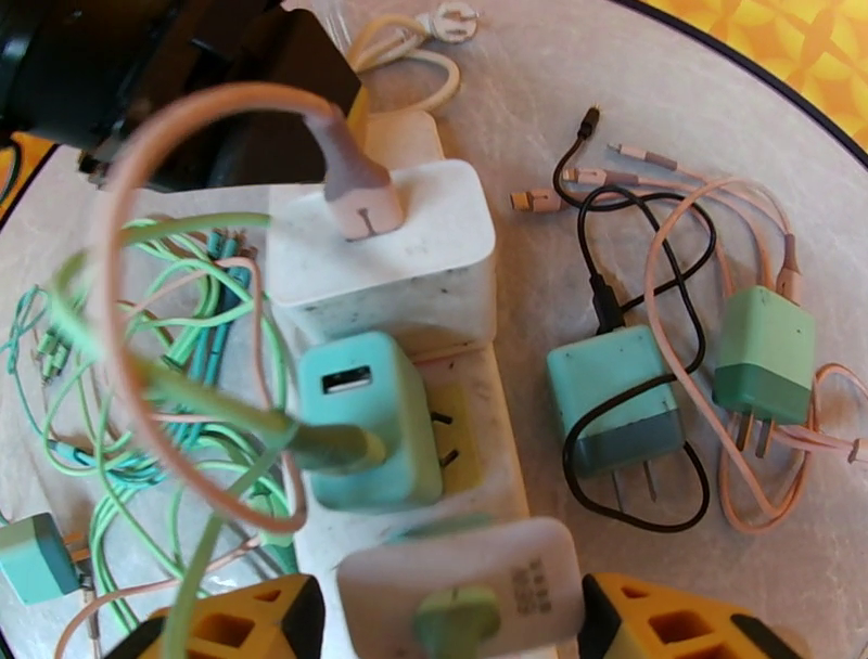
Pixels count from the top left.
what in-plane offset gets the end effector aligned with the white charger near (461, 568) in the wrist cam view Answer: Right 0.0 centimeters and up 0.9 centimeters.
